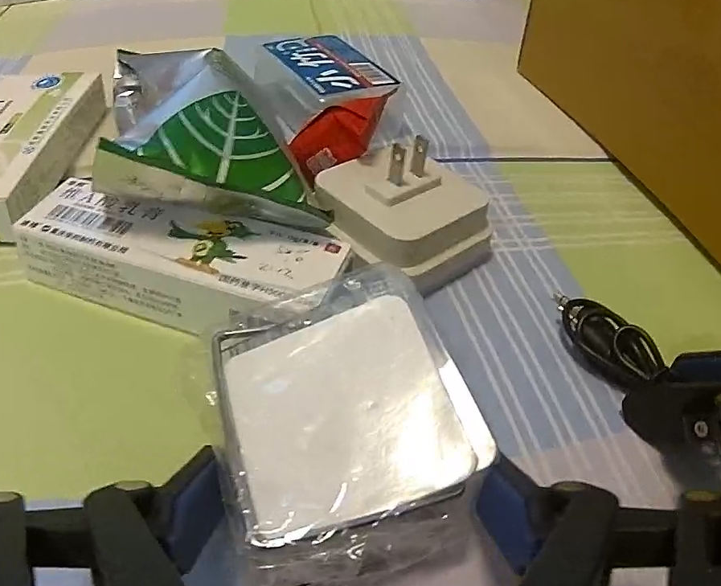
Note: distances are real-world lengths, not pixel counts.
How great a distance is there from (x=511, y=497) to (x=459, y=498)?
18 mm

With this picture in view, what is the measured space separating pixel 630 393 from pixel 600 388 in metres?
0.01

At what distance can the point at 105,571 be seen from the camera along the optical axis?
0.228 feet

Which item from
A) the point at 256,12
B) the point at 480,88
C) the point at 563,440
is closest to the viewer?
the point at 563,440

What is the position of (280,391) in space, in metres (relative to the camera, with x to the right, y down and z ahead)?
(-0.019, 0.024, 0.143)

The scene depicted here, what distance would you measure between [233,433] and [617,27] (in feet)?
0.98

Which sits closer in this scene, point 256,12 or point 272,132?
point 272,132

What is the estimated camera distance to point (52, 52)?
37.1 cm

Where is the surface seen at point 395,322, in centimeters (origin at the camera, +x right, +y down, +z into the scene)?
(0.9, 0.7, 15.0)

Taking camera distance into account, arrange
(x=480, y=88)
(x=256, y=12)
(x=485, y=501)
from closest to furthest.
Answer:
1. (x=485, y=501)
2. (x=480, y=88)
3. (x=256, y=12)

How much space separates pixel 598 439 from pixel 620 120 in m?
0.21

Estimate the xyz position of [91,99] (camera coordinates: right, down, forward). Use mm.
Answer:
(-143, -104, 285)

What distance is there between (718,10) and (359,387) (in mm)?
243

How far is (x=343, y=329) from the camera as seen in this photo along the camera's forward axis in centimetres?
15.1

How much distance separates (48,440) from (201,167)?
0.338 feet

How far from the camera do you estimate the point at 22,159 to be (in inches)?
9.12

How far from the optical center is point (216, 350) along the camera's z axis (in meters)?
0.15

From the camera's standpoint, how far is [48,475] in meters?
0.16

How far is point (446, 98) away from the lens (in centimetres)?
35.7

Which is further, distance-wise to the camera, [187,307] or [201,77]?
[201,77]

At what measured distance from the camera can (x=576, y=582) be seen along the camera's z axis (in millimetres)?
68

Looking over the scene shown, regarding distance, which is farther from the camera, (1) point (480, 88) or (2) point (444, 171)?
(1) point (480, 88)

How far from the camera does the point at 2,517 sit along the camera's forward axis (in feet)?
0.26
